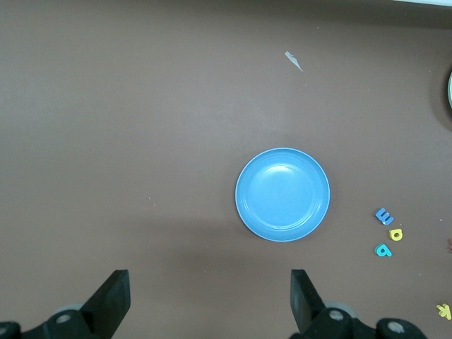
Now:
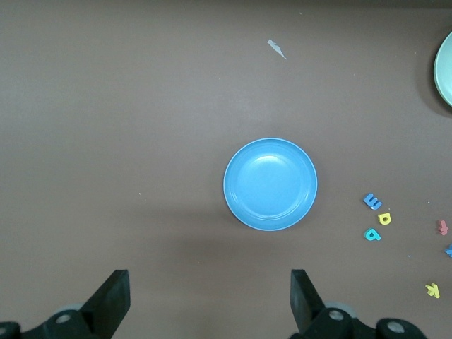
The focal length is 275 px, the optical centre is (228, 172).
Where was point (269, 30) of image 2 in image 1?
[287, 42]
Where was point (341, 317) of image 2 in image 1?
on the gripper
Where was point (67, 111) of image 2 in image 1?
[81, 112]
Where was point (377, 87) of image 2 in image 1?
[391, 103]
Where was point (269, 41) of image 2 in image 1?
[286, 53]
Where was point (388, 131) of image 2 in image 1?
[401, 146]
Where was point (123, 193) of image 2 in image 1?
[132, 197]
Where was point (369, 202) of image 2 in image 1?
[381, 217]
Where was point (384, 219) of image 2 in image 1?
[396, 235]
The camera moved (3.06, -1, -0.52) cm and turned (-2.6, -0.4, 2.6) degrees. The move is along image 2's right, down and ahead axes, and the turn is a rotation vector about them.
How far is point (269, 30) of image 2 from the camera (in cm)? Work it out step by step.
In image 1: (287, 42)
Lens distortion: small
Without the rotation = (287, 42) rotated by (2.6, 0.4, -2.6) degrees = (284, 24)
Shift in x = 284 - 269 = 15 px
Pixels from centre = 284 - 228 = 56 px
Depth = (focal length · move right - pixels from centre · move ahead) / shift = (275 · 3.06 - 56 · (-0.52)) / 15 = (841.5 - (-29.12)) / 15 = 870.62 / 15 = 58.0 cm
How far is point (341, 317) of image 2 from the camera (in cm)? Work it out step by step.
In image 1: it moves with the camera, so can't triangulate
Depth by eye ≈ 10.1 cm
